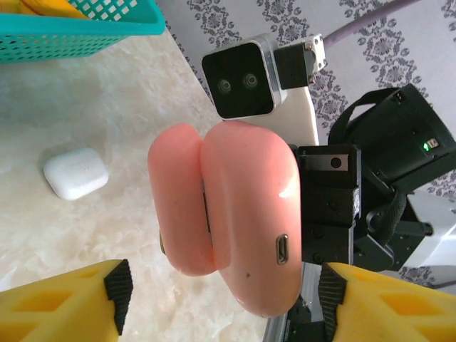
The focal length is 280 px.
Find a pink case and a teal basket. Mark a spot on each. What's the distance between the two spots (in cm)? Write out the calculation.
Pink case: pixel (246, 165), depth ≈ 7.4 cm
Teal basket: pixel (38, 33), depth ≈ 19.2 cm
Offset across the image ≈ 16.4 cm
Depth offset = 19.2 − 7.4 = 11.8 cm
Distance = √(offset across the image² + depth offset²) = √(16.4² + 11.8²) = 20.2 cm
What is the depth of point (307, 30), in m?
0.573
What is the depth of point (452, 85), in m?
0.524
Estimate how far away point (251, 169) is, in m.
0.074
